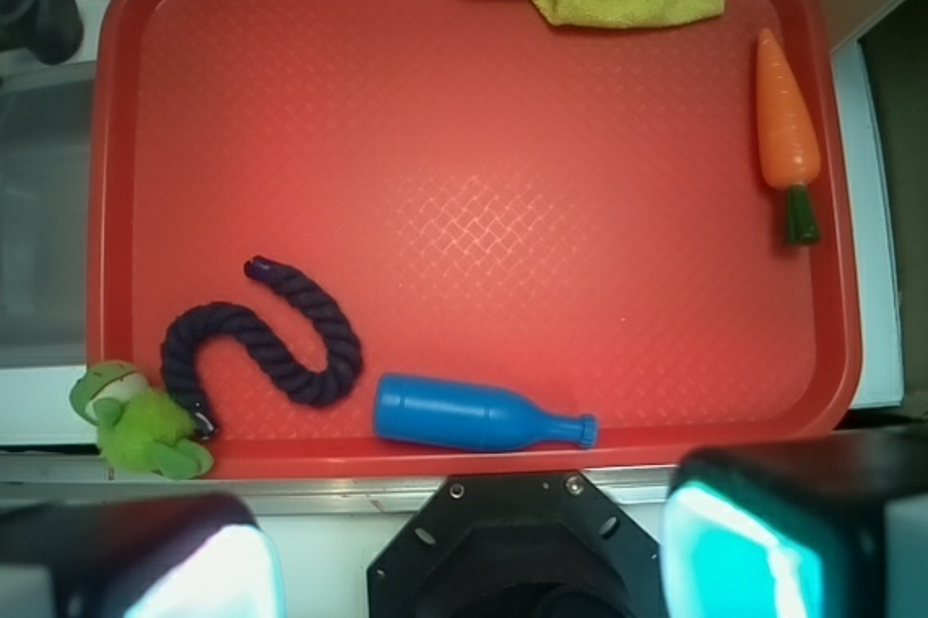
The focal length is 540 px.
Turn this photo 90° to the right: does the green plush toy at [138, 422] end up below or above the orange carrot at [787, 126]? Answer in JSON.
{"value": "above"}

If a zoomed-in crop is centered on the orange carrot at [787, 126] and I want it on the green plush toy at [138, 422] instead, which way do I slide the crop, right or left? Answer in JSON.
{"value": "left"}

